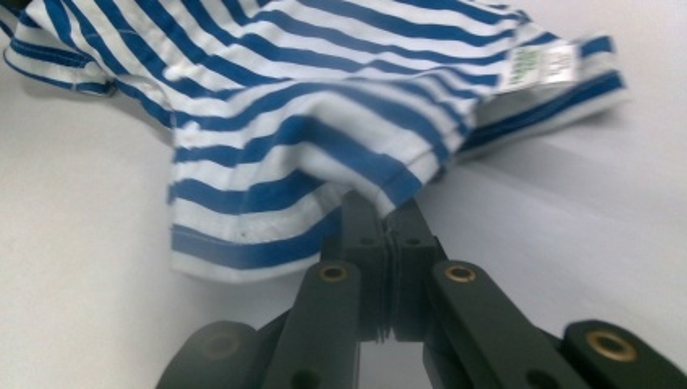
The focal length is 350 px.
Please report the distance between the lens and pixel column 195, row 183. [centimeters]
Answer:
Around 13.5 centimeters
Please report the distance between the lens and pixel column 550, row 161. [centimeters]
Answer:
Around 15.7 centimeters
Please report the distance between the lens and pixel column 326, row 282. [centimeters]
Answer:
Around 6.7 centimeters
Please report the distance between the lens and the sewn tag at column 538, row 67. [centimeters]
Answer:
Around 15.2 centimeters
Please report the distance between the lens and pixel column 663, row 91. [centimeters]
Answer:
Around 17.1 centimeters
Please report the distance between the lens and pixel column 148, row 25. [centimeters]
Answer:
Around 18.9 centimeters
